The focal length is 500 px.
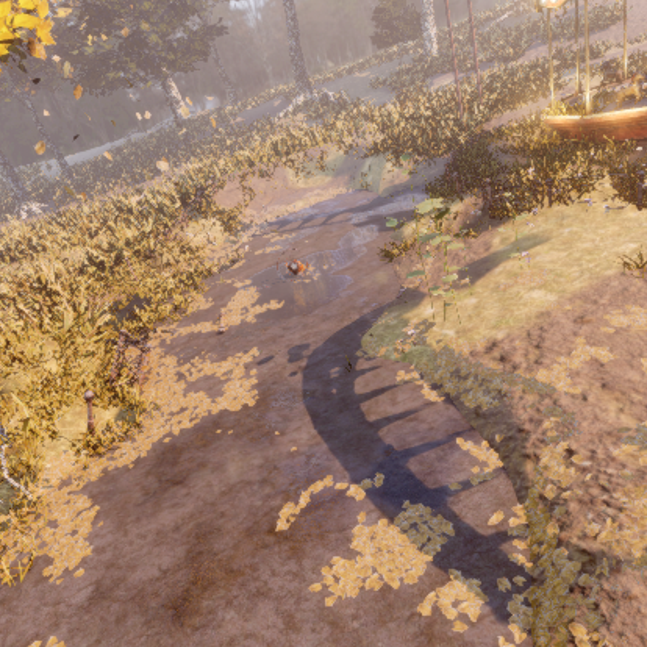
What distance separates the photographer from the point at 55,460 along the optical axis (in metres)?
9.45

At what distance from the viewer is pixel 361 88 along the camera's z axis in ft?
170

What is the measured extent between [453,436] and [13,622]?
6.59 metres

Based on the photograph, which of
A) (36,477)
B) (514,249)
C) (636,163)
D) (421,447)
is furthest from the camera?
(636,163)

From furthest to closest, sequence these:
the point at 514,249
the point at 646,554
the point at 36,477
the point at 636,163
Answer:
the point at 636,163, the point at 514,249, the point at 36,477, the point at 646,554

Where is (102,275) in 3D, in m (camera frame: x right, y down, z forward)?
(-8.70, -1.82, 19.73)

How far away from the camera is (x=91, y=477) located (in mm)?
8973

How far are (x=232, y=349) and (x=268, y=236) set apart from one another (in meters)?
10.4

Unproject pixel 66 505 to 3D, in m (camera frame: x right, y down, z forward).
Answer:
(-4.45, 3.16, 8.39)

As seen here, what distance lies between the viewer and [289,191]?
28.4 meters

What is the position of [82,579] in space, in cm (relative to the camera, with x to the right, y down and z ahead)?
(-340, 361, 677)

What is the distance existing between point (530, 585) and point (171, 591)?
4.31 meters

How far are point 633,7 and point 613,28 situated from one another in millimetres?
4921

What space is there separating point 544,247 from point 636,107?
27.1 ft

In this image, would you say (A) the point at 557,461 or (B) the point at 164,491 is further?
(B) the point at 164,491

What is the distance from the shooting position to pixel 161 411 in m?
10.5

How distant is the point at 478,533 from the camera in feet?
18.8

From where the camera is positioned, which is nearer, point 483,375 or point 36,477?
point 483,375

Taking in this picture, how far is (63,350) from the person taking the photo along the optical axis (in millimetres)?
12291

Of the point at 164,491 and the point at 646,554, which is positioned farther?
the point at 164,491

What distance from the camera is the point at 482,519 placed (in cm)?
590

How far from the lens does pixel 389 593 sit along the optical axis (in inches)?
211

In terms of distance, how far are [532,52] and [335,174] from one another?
68.6 ft
